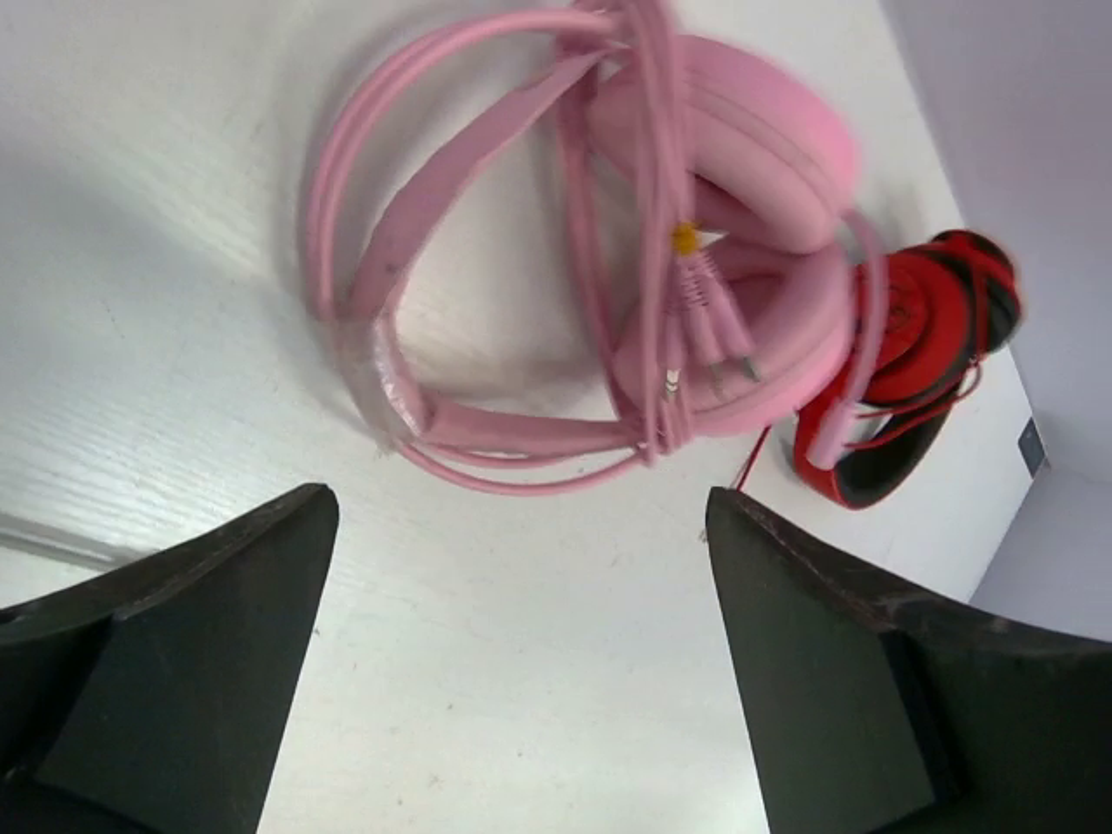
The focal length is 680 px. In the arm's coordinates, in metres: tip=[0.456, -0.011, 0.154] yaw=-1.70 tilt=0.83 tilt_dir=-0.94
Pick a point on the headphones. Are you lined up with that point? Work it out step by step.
Headphones: pixel (765, 139)
Where the gripper would land if lowered straight down: (308, 372)
Gap right in the image ≈ 0.135 m
Gap up in the image ≈ 0.078 m
Image right, in the arm's axes = (cos(yaw), sin(yaw)) = (cos(-1.70), sin(-1.70)) = (-0.129, -0.992)
Image up, in the arm's axes = (-sin(yaw), cos(yaw)) = (0.992, -0.129)
Move = gap right × image right + gap up × image up = 0.135 × (-0.129, -0.992) + 0.078 × (0.992, -0.129) = (0.060, -0.144) m
Target = tip + move = (0.456, -0.011) + (0.060, -0.144) = (0.516, -0.155) m
Length of the move = √(0.060² + (-0.144)²) = 0.156 m
Lined up (within 0.02 m)? 0.156 ≥ 0.02, so no
